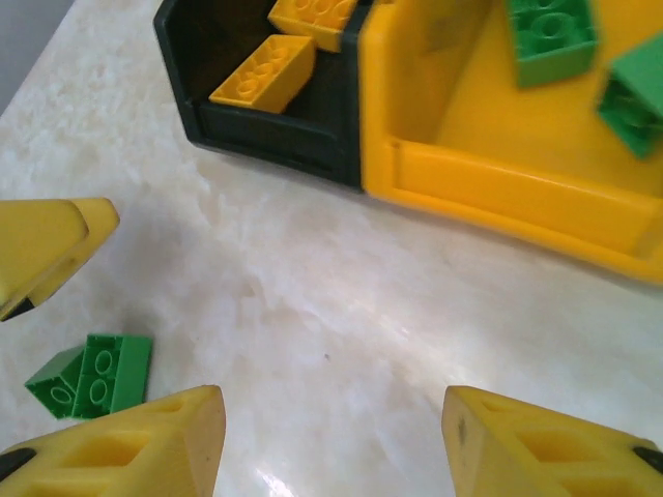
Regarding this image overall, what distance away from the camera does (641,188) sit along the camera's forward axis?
0.16 meters

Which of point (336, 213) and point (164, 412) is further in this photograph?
point (336, 213)

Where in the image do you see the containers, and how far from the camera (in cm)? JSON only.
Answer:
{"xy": [497, 192], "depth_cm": 14.9}

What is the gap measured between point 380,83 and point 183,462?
13.3 centimetres

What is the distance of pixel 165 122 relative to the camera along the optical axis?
0.981 feet

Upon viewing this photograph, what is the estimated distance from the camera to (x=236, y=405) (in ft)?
0.71

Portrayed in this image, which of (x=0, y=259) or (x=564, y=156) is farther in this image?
(x=564, y=156)

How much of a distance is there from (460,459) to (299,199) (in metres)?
0.17

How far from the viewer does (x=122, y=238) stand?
0.28 meters

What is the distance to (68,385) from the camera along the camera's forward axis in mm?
234

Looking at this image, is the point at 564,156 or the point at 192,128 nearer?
the point at 564,156

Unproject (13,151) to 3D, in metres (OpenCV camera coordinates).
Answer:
(-0.296, -0.095, 0.376)

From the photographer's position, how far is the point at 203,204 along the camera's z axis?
26.3cm

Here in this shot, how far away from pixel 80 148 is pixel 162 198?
11.8cm

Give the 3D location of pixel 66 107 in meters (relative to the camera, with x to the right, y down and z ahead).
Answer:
(-0.236, -0.130, 0.360)

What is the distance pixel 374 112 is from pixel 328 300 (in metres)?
0.10

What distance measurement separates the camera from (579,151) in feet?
0.58

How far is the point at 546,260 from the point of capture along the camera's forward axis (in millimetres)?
174
